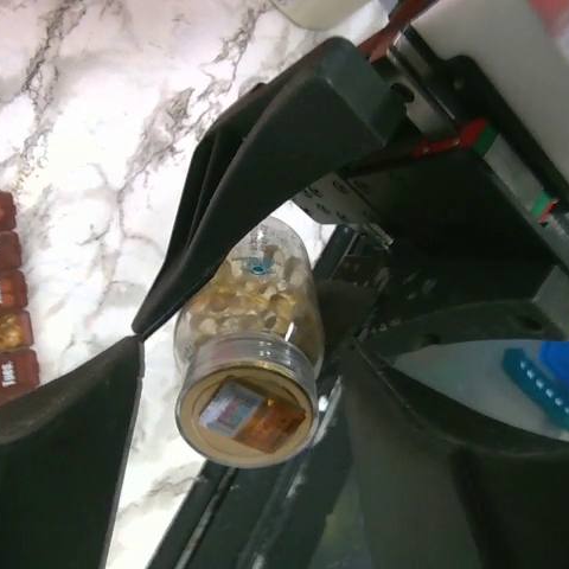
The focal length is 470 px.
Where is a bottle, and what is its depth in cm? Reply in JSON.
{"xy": [248, 331], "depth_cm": 13.0}
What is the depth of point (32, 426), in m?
0.080
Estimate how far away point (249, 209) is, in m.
0.126
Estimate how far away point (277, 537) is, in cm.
44.7
